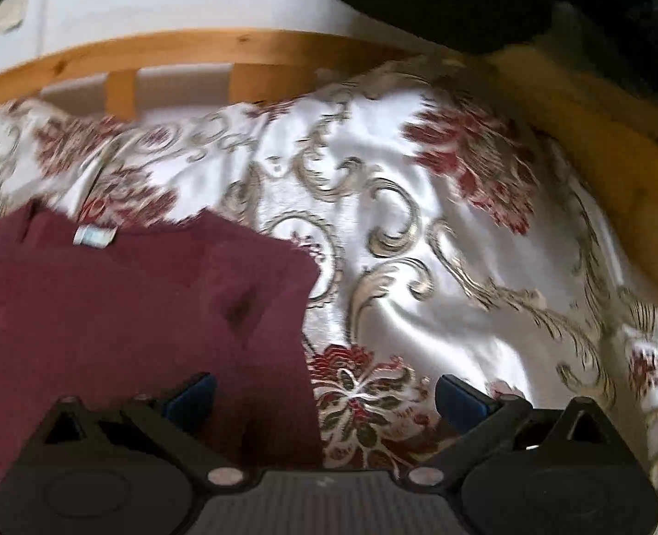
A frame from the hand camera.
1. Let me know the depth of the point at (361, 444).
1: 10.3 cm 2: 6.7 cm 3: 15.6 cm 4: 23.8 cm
3
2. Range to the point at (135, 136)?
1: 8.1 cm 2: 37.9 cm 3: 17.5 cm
2
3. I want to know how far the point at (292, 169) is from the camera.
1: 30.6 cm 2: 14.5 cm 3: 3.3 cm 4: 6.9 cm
1
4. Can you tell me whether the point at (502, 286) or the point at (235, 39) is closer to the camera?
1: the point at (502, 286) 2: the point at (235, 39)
1
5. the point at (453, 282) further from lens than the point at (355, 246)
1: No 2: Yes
1
